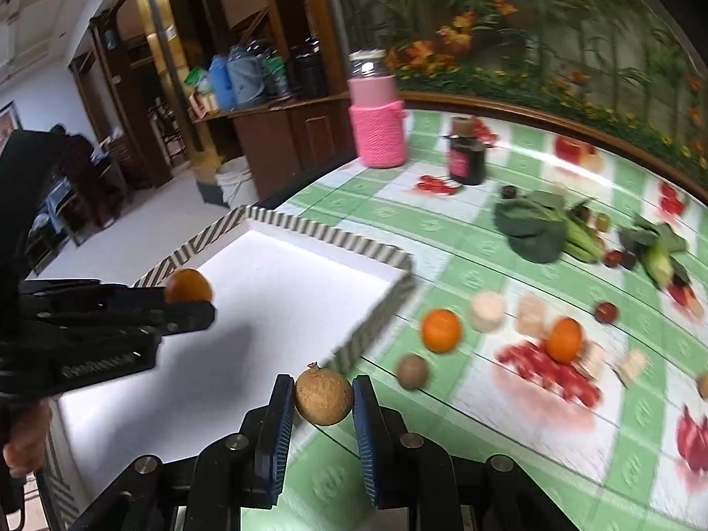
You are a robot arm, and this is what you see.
**Looking at the picture, what's the actual width of the small brown fruit at (325,397) (inches)? Leave out the unit.**
0.9

